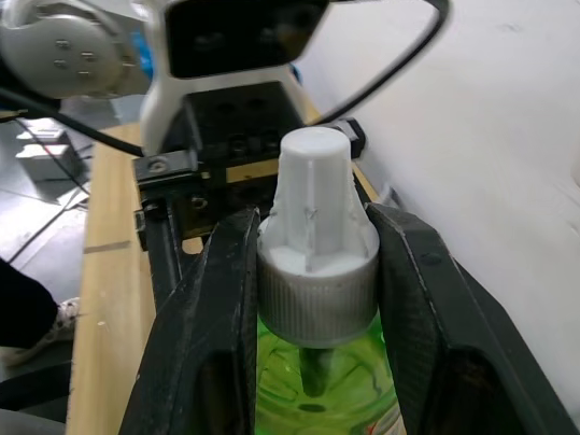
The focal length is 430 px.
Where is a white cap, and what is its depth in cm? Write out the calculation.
Location: (313, 187)
Endpoints: (318, 126), (318, 347)
Span in pixels = 347 - 126 = 221 px
Actual span ≈ 4.4 cm
Distance = focal length * actual span / span in pixels = 430 * 4.4 / 221 = 8.6 cm
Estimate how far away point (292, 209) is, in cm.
8.3
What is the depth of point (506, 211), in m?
0.288
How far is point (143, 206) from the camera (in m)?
0.138
